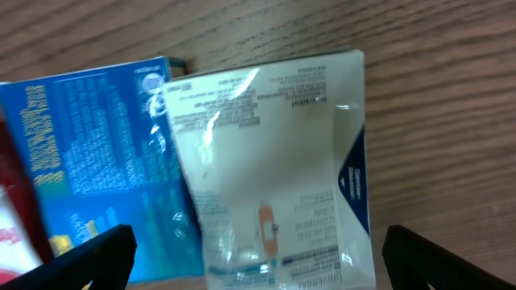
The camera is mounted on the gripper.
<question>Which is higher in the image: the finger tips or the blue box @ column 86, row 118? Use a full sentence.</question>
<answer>The blue box @ column 86, row 118 is higher in the image.</answer>
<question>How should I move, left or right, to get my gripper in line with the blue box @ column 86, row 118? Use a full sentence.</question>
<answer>Measured against the claw, the blue box @ column 86, row 118 lies left.</answer>
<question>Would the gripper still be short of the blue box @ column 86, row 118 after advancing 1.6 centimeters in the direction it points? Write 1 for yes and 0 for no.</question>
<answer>1</answer>
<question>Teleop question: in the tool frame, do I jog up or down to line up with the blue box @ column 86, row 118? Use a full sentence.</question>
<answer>For pointing at the blue box @ column 86, row 118, the required vertical shift in the gripper's frame is up.</answer>
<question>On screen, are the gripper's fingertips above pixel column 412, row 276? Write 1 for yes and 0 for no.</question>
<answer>1.</answer>
